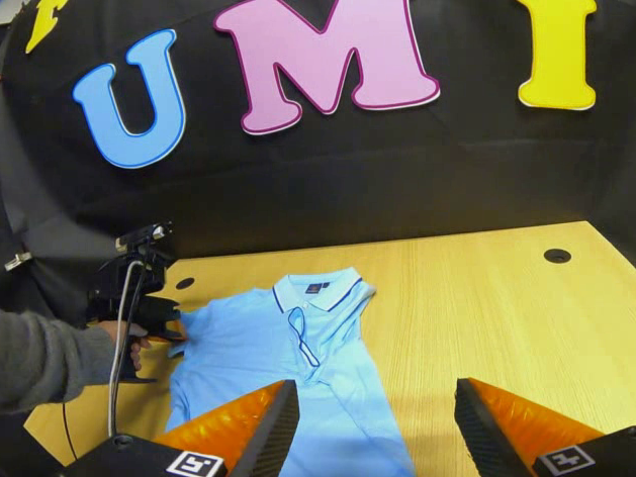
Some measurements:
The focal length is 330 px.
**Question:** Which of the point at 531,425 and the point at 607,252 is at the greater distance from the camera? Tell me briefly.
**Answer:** Farther: the point at 607,252

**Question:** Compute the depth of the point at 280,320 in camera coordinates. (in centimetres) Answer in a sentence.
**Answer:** The camera is 53.5 centimetres from the point at 280,320.

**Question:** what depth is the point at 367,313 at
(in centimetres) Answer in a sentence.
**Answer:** I'd estimate 48.7 centimetres.

